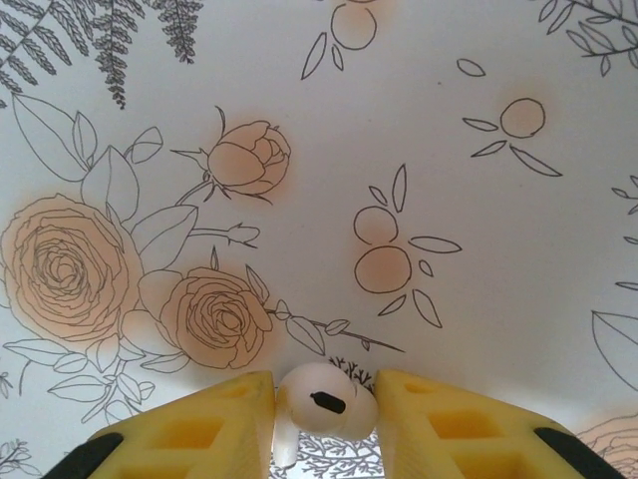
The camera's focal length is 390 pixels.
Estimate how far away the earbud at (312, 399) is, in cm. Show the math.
Actual size ≈ 1.6 cm
Endpoints: (300, 366), (326, 435)
Size in pixels = √((326 − 300)² + (435 − 366)²) = 74 px
Depth = focal length × actual size / size in pixels = 390 × 1.6 / 74 = 8.4 cm
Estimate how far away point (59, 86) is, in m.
0.091
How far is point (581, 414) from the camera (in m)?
0.087
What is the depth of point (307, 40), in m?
0.082
